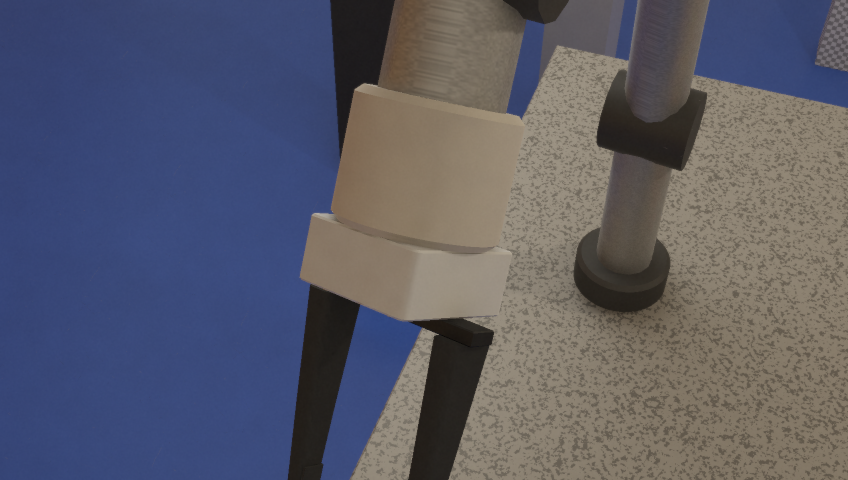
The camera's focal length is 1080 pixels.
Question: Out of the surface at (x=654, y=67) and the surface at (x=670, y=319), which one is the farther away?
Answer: the surface at (x=670, y=319)

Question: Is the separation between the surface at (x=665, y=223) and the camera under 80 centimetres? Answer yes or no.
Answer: no

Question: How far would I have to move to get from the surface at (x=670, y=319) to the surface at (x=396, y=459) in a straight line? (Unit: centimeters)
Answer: 28.9 centimetres

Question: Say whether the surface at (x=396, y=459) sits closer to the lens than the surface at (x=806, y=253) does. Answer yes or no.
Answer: yes

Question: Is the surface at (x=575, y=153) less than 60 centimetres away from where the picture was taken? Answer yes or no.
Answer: no

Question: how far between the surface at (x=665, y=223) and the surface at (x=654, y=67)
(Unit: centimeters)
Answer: 29.5 centimetres

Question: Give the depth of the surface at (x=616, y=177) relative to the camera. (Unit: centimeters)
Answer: 90.5 centimetres

